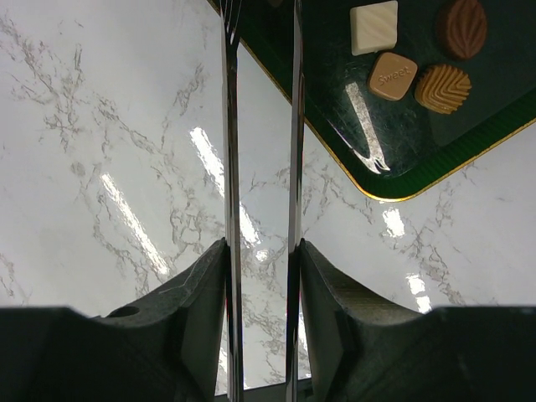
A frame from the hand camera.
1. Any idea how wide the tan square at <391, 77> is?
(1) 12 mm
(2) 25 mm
(2) 25 mm
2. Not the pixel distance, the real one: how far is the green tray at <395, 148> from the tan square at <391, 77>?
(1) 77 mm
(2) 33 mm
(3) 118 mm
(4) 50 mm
(4) 50 mm
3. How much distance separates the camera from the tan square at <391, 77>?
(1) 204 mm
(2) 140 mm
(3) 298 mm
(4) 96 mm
(1) 204 mm
